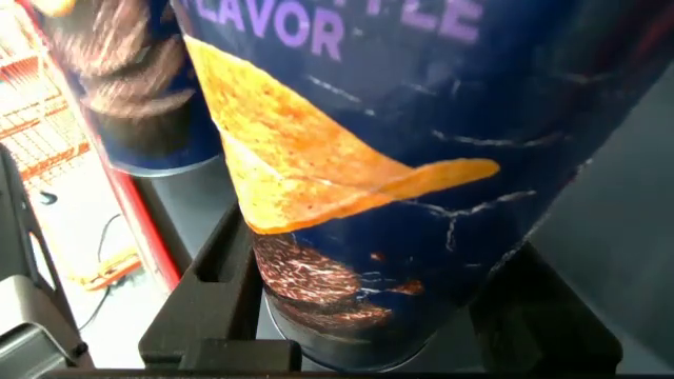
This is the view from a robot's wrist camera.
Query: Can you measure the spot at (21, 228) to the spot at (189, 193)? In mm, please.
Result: I'd say 265 millimetres.
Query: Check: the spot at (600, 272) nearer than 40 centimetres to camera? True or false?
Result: True.
